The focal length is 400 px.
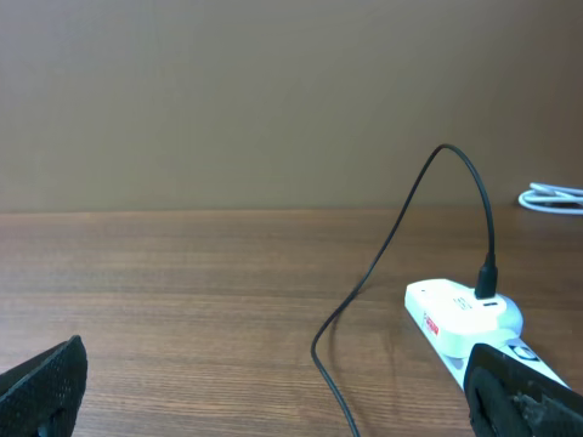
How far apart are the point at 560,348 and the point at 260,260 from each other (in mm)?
314

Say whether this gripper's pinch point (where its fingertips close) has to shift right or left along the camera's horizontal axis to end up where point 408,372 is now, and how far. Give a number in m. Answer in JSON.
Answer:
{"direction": "right", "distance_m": 0.100}

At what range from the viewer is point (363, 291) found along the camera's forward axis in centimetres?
42.7

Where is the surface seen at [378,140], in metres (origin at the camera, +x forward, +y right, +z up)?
(0.584, 0.127, 0.115)

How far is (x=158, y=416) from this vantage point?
11.57 inches

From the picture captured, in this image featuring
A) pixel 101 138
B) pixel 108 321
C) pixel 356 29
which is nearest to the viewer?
pixel 108 321

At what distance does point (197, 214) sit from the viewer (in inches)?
24.84

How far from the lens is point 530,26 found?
0.508 meters

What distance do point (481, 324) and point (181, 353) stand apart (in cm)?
25.1

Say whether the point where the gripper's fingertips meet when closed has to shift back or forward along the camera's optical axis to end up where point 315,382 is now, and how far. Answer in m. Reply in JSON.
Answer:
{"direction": "forward", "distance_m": 0.224}

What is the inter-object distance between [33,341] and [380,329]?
33.7 centimetres

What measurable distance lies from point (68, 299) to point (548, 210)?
65.1 cm

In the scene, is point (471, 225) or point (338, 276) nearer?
point (338, 276)

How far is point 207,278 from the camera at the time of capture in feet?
1.513

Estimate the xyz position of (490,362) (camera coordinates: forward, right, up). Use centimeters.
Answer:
(8.7, 4.3, -3.1)

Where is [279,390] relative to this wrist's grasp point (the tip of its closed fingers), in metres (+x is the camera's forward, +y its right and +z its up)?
(0.219, -0.006, -0.103)

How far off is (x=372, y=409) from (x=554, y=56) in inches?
19.96

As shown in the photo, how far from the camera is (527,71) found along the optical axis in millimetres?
531

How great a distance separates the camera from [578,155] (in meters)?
0.576

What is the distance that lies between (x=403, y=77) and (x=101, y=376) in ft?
1.654

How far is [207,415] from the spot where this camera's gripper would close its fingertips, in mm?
237

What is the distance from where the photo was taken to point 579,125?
559 millimetres

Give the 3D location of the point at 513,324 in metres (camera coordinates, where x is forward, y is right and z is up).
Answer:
(0.299, 0.165, -0.079)

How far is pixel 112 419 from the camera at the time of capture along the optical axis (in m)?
0.293

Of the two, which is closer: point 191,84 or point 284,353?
point 284,353

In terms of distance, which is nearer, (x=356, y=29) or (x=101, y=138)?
(x=356, y=29)

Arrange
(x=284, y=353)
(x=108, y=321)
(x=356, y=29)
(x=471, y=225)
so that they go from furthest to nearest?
(x=471, y=225), (x=356, y=29), (x=108, y=321), (x=284, y=353)
